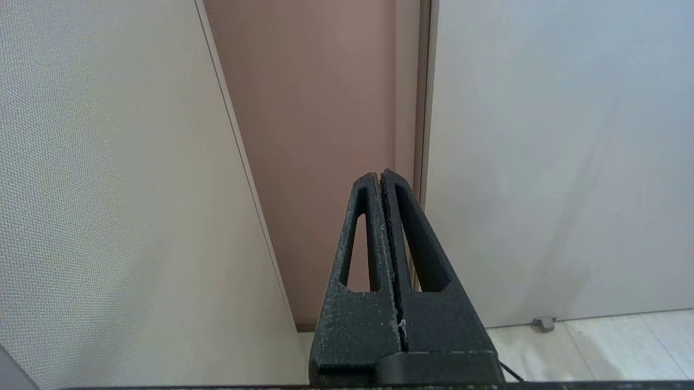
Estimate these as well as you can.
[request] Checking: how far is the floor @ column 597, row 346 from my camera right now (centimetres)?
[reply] 80.0 cm
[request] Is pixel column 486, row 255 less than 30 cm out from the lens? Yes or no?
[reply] no
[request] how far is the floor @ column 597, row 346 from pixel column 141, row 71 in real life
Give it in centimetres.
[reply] 100.7 cm
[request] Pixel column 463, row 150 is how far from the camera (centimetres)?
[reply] 57.7 cm
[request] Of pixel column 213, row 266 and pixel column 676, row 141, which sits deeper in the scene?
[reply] pixel column 676, row 141
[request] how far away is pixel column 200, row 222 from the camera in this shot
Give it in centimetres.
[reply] 35.6 cm
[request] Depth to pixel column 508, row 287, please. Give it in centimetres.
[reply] 77.4 cm
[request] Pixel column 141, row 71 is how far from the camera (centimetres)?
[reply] 27.4 cm
